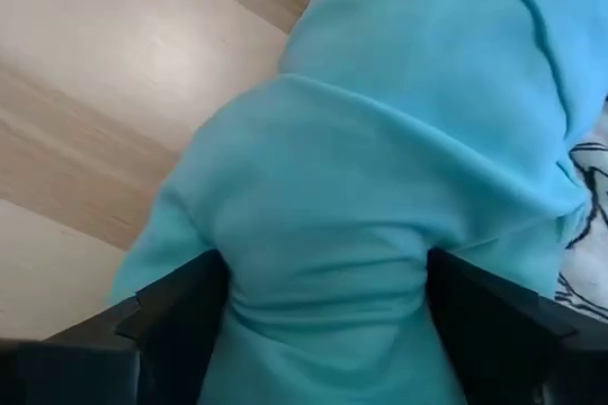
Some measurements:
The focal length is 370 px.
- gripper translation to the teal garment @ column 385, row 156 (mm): right by 12 / up by 36 / back by 12
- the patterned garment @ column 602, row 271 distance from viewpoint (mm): 106
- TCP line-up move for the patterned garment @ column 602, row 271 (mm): right by 82 / down by 0
